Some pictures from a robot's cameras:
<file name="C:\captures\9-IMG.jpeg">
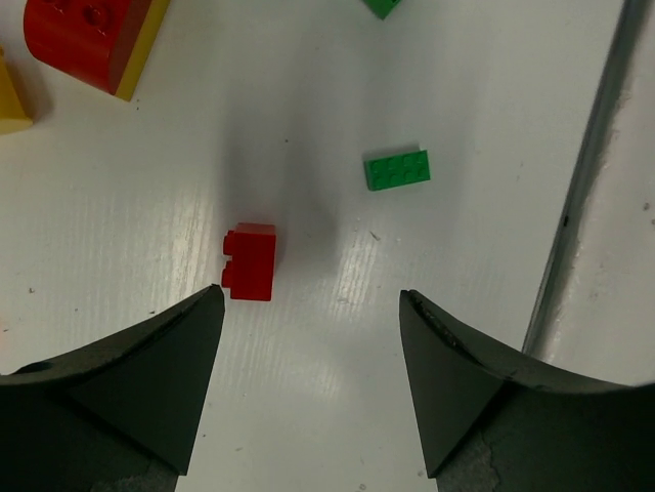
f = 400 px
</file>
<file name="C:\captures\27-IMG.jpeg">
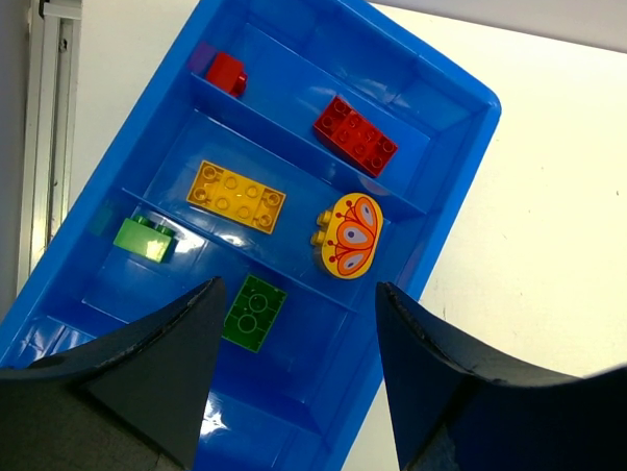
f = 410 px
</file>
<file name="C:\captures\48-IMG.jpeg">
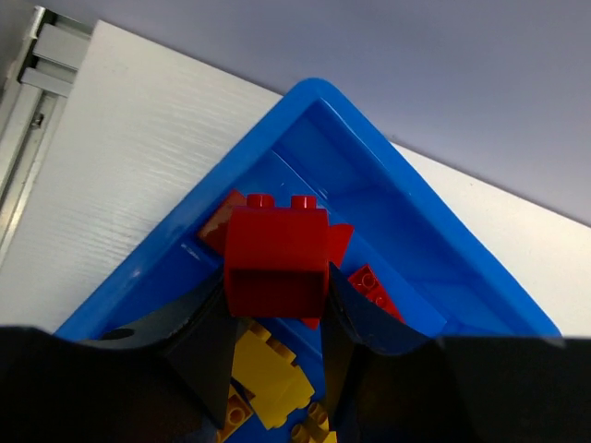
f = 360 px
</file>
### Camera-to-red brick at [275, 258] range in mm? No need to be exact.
116 millimetres.

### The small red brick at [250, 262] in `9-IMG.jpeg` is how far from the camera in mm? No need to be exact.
184 millimetres.

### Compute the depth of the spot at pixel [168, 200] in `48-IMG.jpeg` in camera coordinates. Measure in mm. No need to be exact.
214 millimetres.

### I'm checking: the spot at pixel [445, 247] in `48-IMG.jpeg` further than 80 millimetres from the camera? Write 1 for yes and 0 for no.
1

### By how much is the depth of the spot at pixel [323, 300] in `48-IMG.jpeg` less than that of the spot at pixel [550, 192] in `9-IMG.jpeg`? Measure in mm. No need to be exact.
111 millimetres.

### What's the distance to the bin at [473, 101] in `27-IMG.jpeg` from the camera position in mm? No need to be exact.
280 millimetres.

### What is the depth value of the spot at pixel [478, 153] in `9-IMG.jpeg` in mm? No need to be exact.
219 millimetres.

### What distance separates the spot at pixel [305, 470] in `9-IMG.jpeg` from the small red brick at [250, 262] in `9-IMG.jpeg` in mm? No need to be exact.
147 millimetres.

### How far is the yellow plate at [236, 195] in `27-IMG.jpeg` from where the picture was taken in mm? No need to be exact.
290 millimetres.

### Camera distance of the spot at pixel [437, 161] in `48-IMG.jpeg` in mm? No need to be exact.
278 millimetres.

